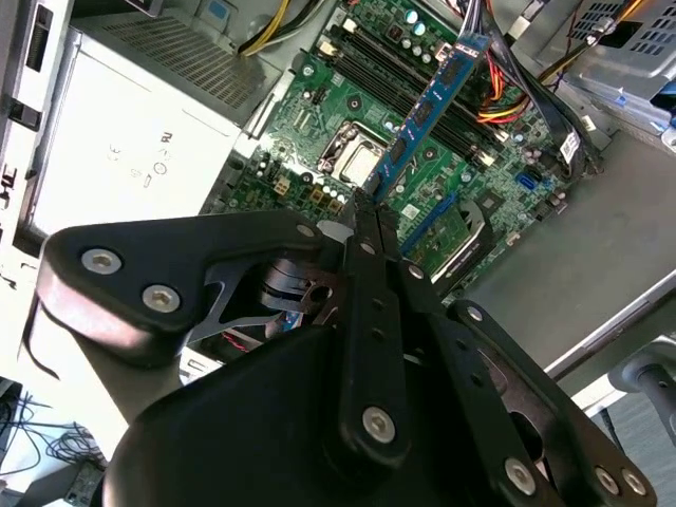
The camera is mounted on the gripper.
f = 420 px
sensor-to-pixel <379, 91> distance (mm): 318
more distant of pixel <578, 224> / pixel <36, 62>: pixel <578, 224>
true distance pixel <379, 91> to pixel <567, 243> (mm): 193
